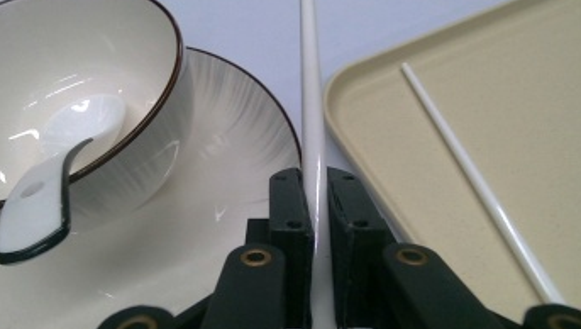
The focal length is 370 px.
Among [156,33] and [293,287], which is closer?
[293,287]

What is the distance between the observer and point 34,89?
169 millimetres

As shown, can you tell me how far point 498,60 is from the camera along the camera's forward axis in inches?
8.91

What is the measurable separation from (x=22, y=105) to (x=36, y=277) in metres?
0.080

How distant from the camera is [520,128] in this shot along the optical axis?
0.199 meters

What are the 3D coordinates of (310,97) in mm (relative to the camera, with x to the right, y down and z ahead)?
(7, -22, 123)

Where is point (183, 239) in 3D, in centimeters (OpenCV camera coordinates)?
(-4.9, 3.5, 16.5)

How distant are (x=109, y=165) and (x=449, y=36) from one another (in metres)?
0.209

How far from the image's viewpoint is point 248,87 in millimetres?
186

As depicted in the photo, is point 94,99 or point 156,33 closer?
point 156,33

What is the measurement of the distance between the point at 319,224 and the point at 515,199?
0.423 ft

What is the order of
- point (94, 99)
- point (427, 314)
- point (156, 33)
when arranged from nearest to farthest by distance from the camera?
point (427, 314)
point (156, 33)
point (94, 99)

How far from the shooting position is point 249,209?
17.1 cm

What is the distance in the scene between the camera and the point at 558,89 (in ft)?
0.698

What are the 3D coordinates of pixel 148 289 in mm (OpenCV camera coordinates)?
(-62, 54, 154)

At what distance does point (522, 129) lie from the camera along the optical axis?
0.650ft

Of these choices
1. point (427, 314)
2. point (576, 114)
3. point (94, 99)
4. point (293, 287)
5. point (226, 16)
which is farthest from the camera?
point (226, 16)

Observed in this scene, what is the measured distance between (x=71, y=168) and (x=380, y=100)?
0.160m

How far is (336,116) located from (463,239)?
88mm

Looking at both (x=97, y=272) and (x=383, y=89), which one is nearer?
(x=97, y=272)

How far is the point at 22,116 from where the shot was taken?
16.6cm

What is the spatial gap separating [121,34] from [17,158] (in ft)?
0.243

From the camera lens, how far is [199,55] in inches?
7.68
